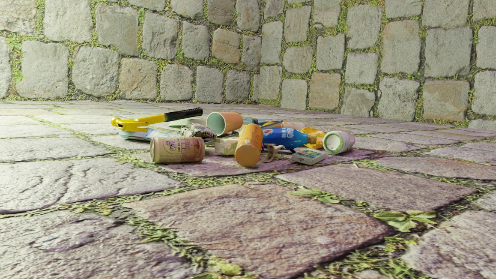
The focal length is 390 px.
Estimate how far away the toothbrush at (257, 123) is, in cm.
106.7
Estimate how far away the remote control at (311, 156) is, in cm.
102.3
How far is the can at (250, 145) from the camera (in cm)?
94.5
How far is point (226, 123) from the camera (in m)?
1.272
